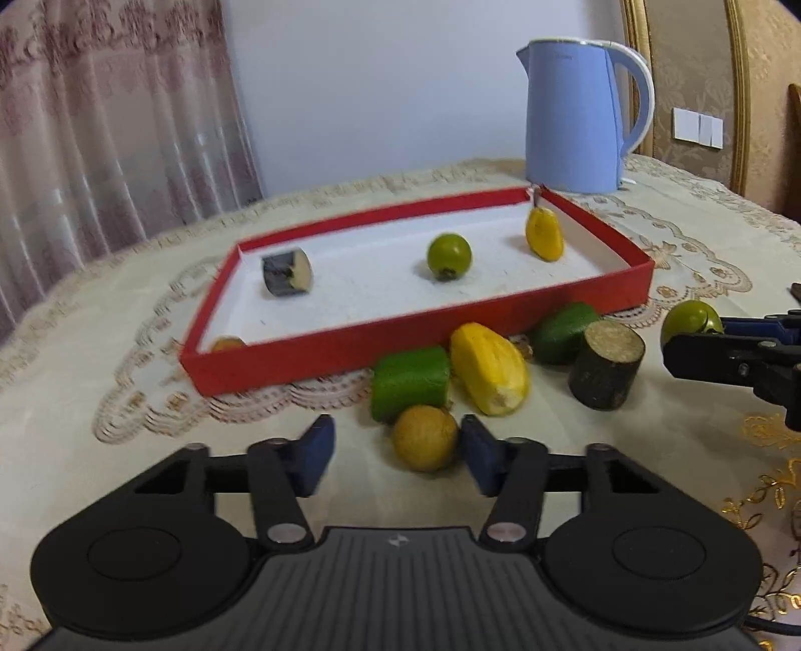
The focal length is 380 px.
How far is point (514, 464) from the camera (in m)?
0.088
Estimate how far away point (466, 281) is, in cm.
28.3
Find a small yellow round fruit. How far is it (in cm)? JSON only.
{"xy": [426, 438], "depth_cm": 14.9}
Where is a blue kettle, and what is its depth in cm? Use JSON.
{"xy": [576, 115], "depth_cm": 40.9}
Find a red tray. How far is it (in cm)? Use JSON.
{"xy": [321, 353], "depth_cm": 20.2}
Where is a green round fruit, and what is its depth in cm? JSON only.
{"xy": [449, 257], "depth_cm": 27.1}
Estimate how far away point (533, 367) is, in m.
0.202
